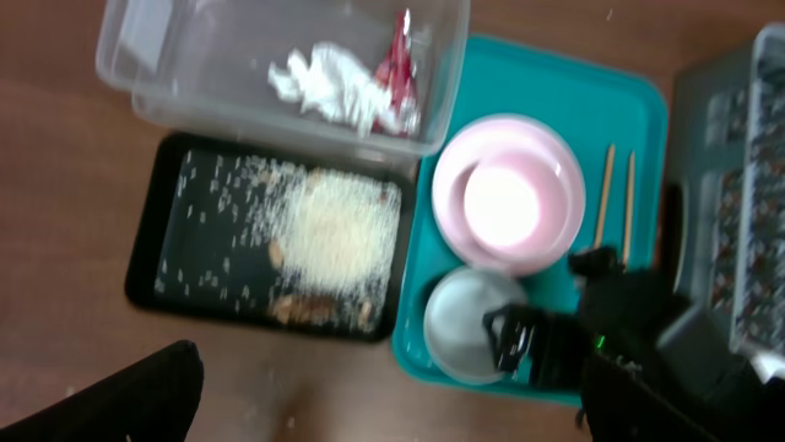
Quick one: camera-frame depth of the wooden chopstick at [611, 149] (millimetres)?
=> It's 503mm away.
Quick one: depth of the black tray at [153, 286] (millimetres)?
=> It's 418mm away.
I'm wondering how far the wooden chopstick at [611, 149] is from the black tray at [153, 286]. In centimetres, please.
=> ~56.0cm
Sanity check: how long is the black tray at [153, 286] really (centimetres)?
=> About 27.8cm.
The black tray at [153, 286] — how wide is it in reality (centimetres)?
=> About 18.9cm across.
